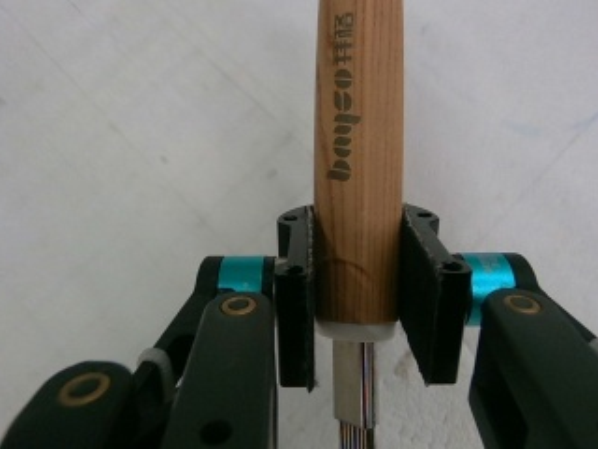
[request] What is the depth value of the spot at 441,343?
A: 7.7 cm
B: 4.1 cm
[reply] A
[request] What distance separates the spot at 213,191 from the spot at 313,28?
A: 8.0 cm
B: 13.2 cm
[reply] A
[request] What's the depth to the spot at 273,347?
A: 3.5 cm
B: 2.0 cm
C: 6.1 cm
D: 1.1 cm
[reply] C
[request] Distance from camera to the spot at 200,161: does it exceed 7.5 cm?
A: Yes
B: No
[reply] A
[request] I want to know how far the spot at 213,191 is from the camera.
A: 15.6 cm
B: 29.2 cm
[reply] A
